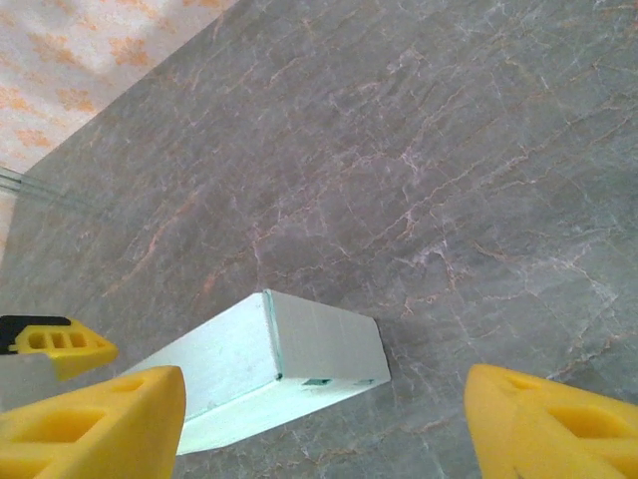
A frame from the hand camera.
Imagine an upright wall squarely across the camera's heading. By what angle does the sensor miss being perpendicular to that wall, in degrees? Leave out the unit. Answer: 38
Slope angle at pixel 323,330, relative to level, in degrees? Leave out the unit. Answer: 90
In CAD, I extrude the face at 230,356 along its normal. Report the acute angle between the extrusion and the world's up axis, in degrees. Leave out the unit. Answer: 1
